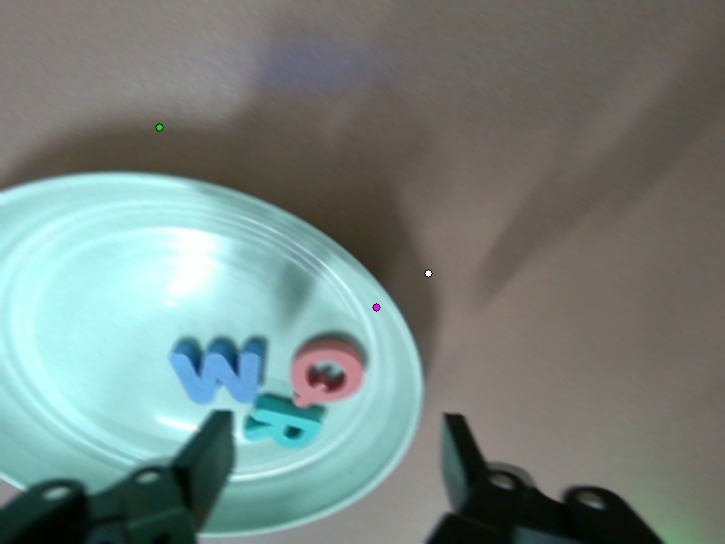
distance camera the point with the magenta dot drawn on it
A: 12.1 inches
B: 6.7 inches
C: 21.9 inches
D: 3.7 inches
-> B
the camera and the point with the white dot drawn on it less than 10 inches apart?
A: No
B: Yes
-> B
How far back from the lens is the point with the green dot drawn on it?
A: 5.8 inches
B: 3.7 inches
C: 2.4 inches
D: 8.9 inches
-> A
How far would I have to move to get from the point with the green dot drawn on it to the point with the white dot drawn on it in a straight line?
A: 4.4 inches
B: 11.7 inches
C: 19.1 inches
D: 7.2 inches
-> A
